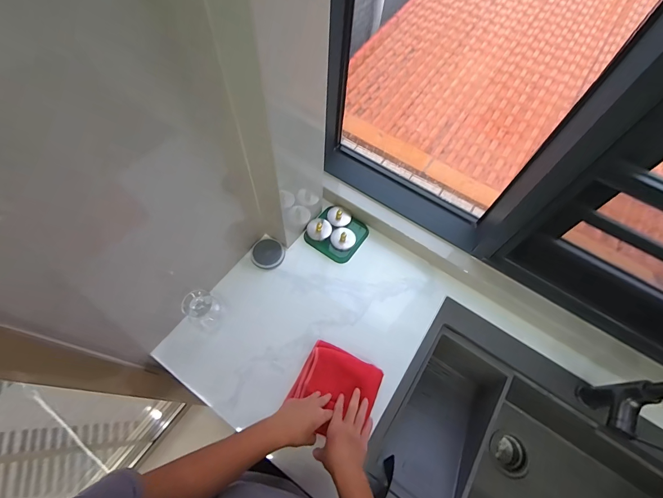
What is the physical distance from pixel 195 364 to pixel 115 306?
217mm

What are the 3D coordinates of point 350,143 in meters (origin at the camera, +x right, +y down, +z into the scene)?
(0.058, -0.325, 0.971)

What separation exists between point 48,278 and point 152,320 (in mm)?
251

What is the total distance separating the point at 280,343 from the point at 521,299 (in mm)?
605

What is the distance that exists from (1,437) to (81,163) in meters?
1.68

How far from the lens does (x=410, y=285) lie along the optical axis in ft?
2.73

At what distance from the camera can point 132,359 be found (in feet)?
2.19

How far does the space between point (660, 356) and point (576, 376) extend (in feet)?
0.60

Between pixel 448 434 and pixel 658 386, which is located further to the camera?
pixel 448 434

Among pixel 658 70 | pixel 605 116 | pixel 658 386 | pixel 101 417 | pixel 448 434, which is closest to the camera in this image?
pixel 658 70

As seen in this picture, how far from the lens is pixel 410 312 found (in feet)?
2.61

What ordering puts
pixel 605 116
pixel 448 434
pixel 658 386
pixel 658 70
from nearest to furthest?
pixel 658 70 → pixel 605 116 → pixel 658 386 → pixel 448 434

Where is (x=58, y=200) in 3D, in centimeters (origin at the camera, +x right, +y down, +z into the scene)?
(-36.8, -6.6, 42.3)

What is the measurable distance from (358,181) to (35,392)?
1.74 m

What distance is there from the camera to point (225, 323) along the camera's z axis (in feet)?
2.45

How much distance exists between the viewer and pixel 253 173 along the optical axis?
68.6cm

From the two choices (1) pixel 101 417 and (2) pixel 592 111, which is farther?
(1) pixel 101 417

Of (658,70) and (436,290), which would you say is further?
(436,290)

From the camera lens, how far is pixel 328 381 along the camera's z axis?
2.206 ft

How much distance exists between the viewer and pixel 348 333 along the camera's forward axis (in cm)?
76.5

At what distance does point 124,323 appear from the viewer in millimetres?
625

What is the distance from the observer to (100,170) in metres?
0.46

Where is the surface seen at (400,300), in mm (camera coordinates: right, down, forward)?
(178, 133, 809)
